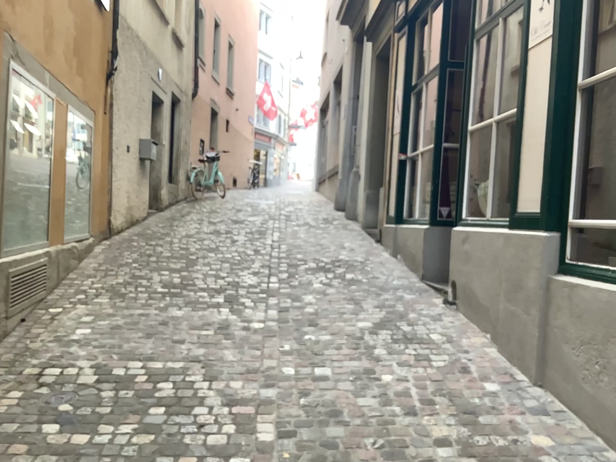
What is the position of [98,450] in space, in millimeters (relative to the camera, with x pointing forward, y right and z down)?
(2621, -876, 919)

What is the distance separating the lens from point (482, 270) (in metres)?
4.45

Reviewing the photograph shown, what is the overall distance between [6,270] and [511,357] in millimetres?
3217

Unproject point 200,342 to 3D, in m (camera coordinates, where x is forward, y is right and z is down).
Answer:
(4.03, -0.69, 0.72)

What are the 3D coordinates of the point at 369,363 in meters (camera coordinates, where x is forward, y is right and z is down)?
(3.73, 0.37, 0.79)

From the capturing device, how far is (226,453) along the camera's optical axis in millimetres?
2619

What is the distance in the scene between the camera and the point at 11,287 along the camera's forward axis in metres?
4.19

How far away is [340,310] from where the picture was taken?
489 centimetres

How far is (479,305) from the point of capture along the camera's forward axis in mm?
4490

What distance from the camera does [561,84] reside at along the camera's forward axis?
3.40m

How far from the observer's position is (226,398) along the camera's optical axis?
319 cm

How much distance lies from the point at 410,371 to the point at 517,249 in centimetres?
99

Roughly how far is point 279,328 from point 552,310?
1877 millimetres

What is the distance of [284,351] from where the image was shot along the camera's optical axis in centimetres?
391

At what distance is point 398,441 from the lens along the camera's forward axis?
2.75 metres

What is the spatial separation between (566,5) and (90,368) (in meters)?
3.30
